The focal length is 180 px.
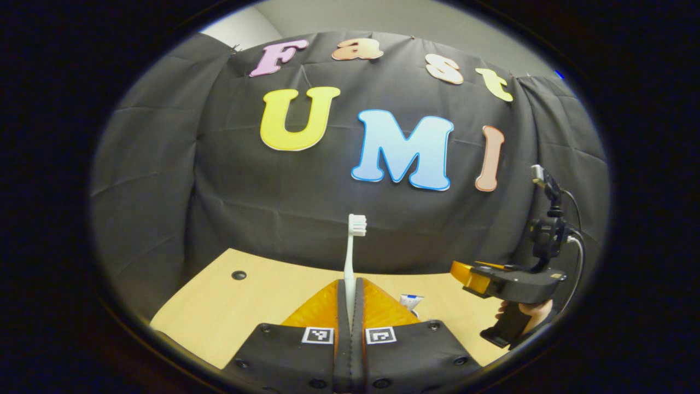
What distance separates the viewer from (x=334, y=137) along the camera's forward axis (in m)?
0.668

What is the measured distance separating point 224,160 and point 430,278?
1.184 metres

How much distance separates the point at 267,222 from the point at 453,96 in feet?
3.773

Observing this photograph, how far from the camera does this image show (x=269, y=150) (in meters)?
0.681

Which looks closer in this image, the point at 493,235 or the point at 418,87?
the point at 418,87

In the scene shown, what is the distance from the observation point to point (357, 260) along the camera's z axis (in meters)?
0.786

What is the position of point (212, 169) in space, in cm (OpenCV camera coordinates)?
(-72.6, -19.8, 69.7)

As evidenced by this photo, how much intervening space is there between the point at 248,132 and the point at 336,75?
51.0 cm

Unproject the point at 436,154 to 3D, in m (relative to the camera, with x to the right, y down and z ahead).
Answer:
(0.369, -0.236, 0.659)

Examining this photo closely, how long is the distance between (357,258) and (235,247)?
0.678 m

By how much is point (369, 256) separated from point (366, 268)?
3.23 inches

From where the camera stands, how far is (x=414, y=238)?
2.469 ft

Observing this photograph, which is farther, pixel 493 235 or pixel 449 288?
pixel 493 235

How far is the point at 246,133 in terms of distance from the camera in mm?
662

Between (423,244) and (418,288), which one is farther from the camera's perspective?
(423,244)

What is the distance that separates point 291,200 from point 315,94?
1.791ft

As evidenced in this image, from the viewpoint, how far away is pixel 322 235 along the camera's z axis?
77.3 cm

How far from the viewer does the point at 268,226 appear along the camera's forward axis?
30.13 inches

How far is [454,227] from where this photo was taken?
73.0 cm

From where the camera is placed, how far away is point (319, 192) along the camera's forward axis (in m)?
0.726

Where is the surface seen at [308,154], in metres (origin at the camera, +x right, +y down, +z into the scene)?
(-0.171, -0.225, 0.685)
